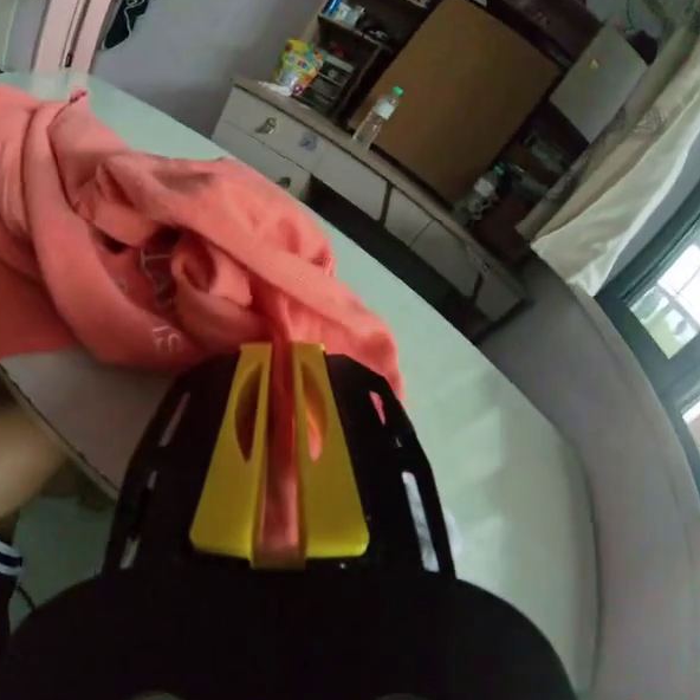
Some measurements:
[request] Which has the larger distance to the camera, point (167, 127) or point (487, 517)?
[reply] point (167, 127)
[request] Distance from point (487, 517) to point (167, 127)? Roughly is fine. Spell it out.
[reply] seventy-three centimetres
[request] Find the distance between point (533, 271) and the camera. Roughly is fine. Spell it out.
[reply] one hundred thirty centimetres
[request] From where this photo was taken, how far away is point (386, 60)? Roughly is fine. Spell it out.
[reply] one hundred nine centimetres
